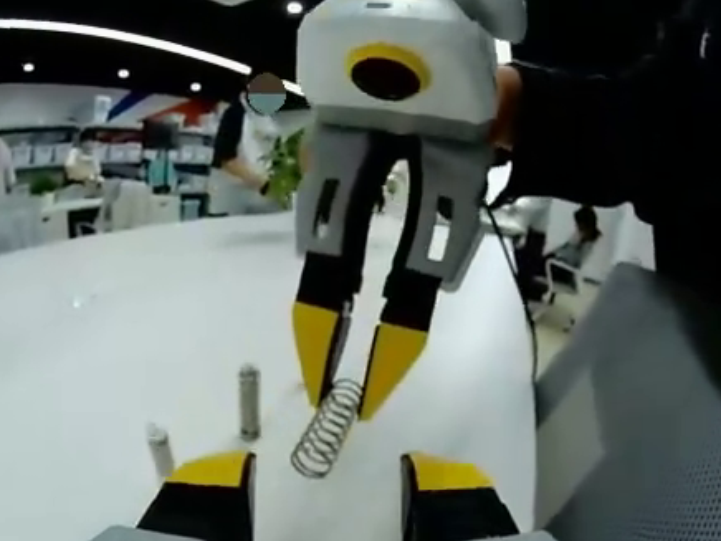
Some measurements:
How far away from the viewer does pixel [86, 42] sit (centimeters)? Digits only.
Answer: 251.2
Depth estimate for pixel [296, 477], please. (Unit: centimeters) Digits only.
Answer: 19.5
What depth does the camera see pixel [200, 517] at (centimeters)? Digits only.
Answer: 6.2
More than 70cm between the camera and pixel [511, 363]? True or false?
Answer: false
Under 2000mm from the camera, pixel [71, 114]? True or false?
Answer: false
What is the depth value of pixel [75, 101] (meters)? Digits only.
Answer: 2.878
